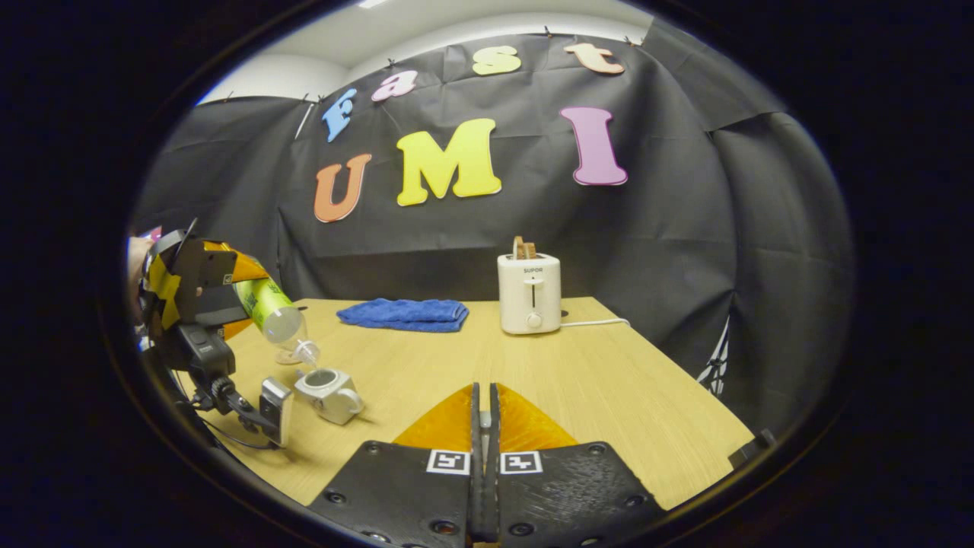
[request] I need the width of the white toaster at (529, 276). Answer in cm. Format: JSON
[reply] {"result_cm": 12.1}
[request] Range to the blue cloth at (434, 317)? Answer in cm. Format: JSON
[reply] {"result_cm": 55.8}
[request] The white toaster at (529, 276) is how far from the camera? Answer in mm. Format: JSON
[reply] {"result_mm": 453}
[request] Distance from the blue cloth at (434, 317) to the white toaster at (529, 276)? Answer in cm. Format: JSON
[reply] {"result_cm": 25.4}
